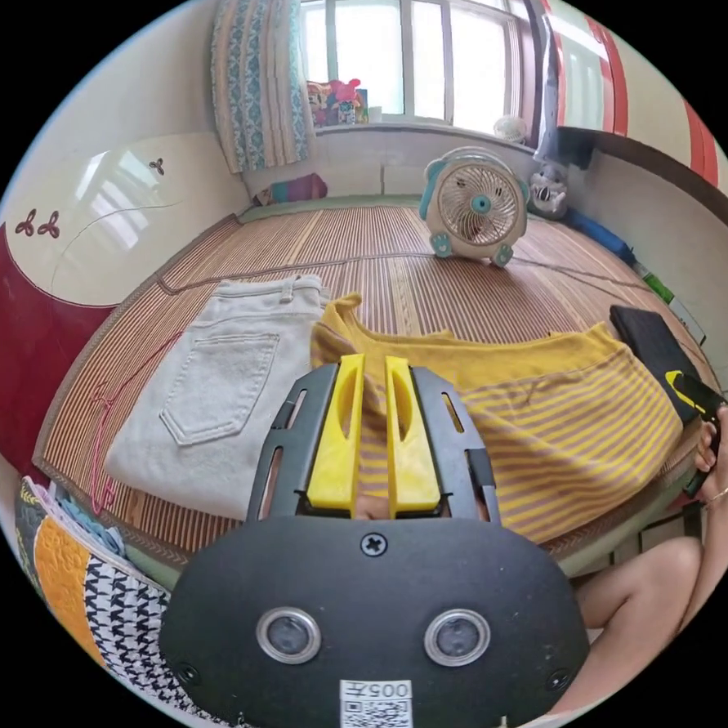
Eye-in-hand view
Question: What's the depth to point <287, 473>?
Answer: 2.7 inches

Question: How far apart, point to point, are point <287, 473> and point <483, 336>?
Answer: 14.9 inches

Question: Under 14 inches from the camera, point <475, 243>? Yes or no?
Answer: no

